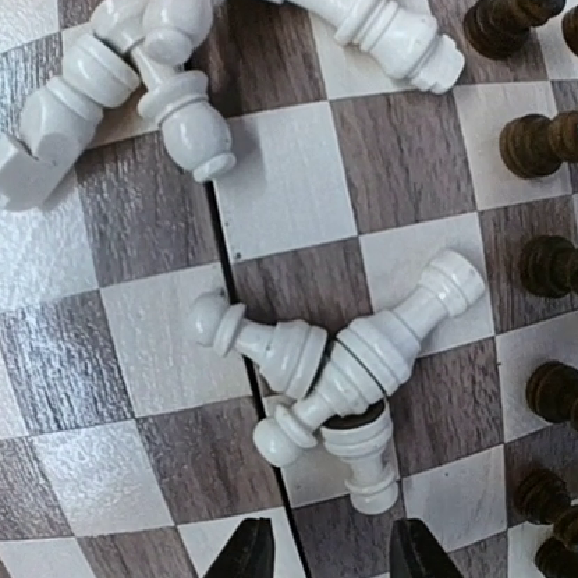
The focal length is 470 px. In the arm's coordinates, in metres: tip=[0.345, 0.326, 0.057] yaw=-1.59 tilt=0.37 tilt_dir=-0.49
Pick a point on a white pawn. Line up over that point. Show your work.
White pawn: pixel (284, 350)
Going straight down, the gripper lands at: (319, 504)
Offset right in the picture ≈ -0.008 m
Offset up in the picture ≈ 0.044 m
Picture right, in the arm's axes = (cos(yaw), sin(yaw)) = (cos(-1.59), sin(-1.59)) = (-0.019, -1.000)
Picture up, in the arm's axes = (-sin(yaw), cos(yaw)) = (1.000, -0.019)
Move = offset right · picture right + offset up · picture up = -0.008 · (-0.019, -1.000) + 0.044 · (1.000, -0.019) = (0.044, 0.007) m
New position = tip + move = (0.345, 0.326) + (0.044, 0.007) = (0.389, 0.333) m
Length of the move = √(0.044² + 0.007²) = 0.045 m
Lined up already (within 0.02 m)? 0.045 ≥ 0.02, so no
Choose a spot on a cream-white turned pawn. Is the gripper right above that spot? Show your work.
Cream-white turned pawn: pixel (375, 353)
Going straight down, the gripper lands at: (319, 504)
Offset right in the picture ≈ 0.009 m
Offset up in the picture ≈ 0.042 m
Picture right, in the arm's axes = (cos(yaw), sin(yaw)) = (cos(-1.59), sin(-1.59)) = (-0.019, -1.000)
Picture up, in the arm's axes = (-sin(yaw), cos(yaw)) = (1.000, -0.019)
Move = offset right · picture right + offset up · picture up = 0.009 · (-0.019, -1.000) + 0.042 · (1.000, -0.019) = (0.042, -0.010) m
New position = tip + move = (0.345, 0.326) + (0.042, -0.010) = (0.387, 0.316) m
Length of the move = √(0.042² + (-0.010)²) = 0.043 m
Lined up (within 0.02 m)? 0.043 ≥ 0.02, so no
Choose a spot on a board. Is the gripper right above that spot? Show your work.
Board: pixel (77, 446)
Going straight down, the gripper lands at: (319, 504)
Offset right in the picture ≈ -0.058 m
Offset up in the picture ≈ 0.018 m
Picture right, in the arm's axes = (cos(yaw), sin(yaw)) = (cos(-1.59), sin(-1.59)) = (-0.019, -1.000)
Picture up, in the arm's axes = (-sin(yaw), cos(yaw)) = (1.000, -0.019)
Move = offset right · picture right + offset up · picture up = -0.058 · (-0.019, -1.000) + 0.018 · (1.000, -0.019) = (0.019, 0.058) m
New position = tip + move = (0.345, 0.326) + (0.019, 0.058) = (0.364, 0.384) m
Length of the move = √(0.019² + 0.058²) = 0.061 m
Lined up (within 0.02 m)? 0.061 ≥ 0.02, so no
